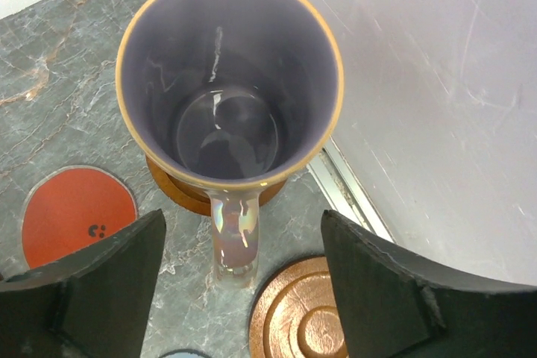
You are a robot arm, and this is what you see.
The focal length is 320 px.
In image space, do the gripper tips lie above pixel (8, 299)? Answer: Yes.
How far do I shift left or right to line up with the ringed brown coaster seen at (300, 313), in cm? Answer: 4.0 cm to the right.
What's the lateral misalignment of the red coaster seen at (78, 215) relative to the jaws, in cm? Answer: 11.8 cm to the left.
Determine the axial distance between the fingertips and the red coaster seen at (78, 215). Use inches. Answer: 1.7 in.
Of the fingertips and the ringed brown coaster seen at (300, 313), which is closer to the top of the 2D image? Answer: The fingertips.
